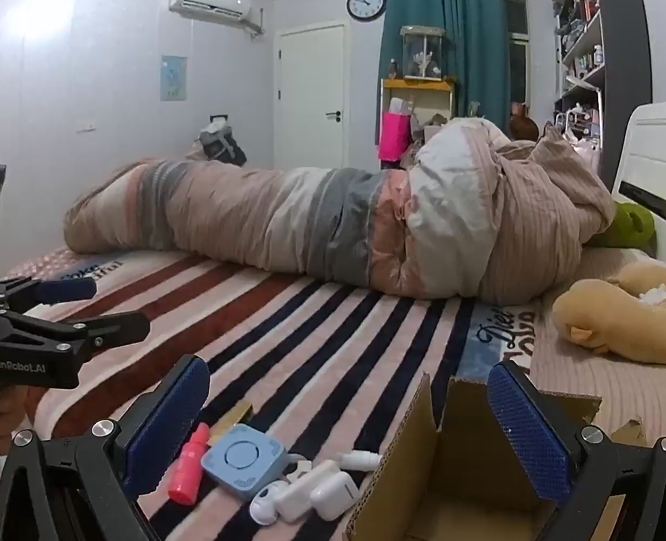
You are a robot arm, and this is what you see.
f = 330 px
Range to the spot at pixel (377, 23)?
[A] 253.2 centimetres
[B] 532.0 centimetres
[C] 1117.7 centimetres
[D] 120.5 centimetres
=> [A]
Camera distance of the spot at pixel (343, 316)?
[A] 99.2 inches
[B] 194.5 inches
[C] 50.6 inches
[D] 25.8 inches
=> [D]
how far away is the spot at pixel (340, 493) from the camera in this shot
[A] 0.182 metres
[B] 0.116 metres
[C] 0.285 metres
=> [C]
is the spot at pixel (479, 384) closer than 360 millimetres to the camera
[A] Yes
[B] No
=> [A]
